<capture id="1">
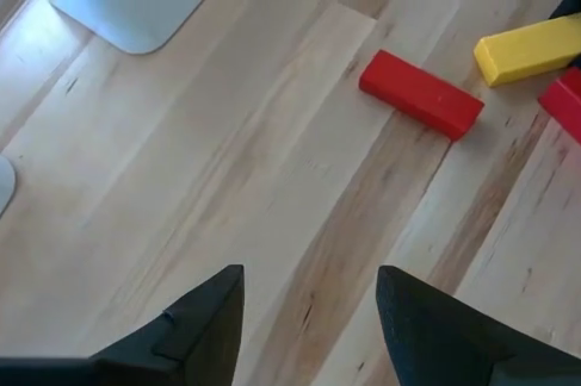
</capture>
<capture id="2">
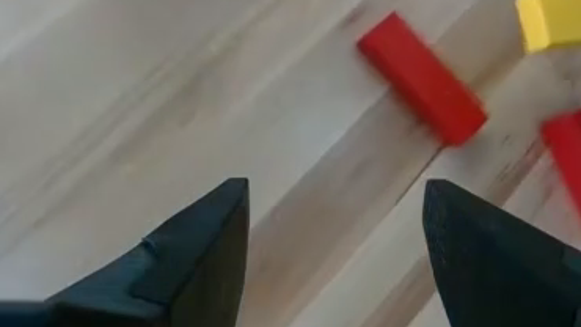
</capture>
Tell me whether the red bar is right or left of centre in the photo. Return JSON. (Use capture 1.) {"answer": "right"}
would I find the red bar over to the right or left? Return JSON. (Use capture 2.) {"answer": "right"}
